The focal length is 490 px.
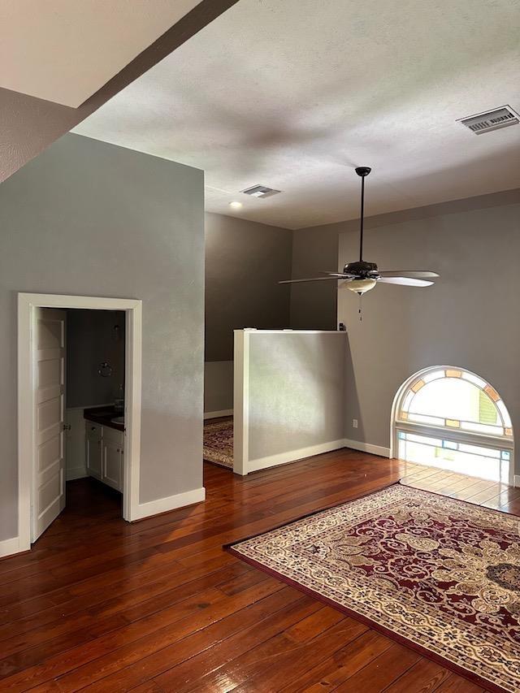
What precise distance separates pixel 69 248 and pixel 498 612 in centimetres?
397

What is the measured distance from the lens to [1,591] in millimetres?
3219

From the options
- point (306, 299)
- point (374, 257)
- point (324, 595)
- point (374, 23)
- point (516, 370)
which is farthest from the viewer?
point (306, 299)

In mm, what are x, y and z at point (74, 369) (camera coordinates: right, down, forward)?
(-2102, 258, 5562)

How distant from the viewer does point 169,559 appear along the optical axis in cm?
372

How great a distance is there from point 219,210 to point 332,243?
1.94 meters

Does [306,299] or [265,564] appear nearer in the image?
[265,564]

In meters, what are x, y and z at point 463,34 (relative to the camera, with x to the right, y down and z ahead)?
(1.07, -1.63, 2.57)

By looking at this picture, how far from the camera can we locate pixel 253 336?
5922 mm

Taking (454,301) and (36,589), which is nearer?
(36,589)

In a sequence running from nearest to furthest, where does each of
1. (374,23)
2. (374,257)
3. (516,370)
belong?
(374,23)
(516,370)
(374,257)

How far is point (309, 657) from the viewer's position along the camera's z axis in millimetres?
2658

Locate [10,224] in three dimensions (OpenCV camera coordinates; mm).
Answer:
(-1835, -898, 3621)

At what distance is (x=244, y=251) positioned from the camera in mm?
7758

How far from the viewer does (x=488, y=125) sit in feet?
12.1

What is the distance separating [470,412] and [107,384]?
175 inches

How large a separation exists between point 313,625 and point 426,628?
26.3 inches

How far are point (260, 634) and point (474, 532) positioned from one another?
2.34 metres

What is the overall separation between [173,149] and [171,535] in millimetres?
3294

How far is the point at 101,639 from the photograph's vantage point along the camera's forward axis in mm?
2773

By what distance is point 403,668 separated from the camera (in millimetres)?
2576

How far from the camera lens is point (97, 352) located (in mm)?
5777

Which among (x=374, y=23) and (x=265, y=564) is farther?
(x=265, y=564)
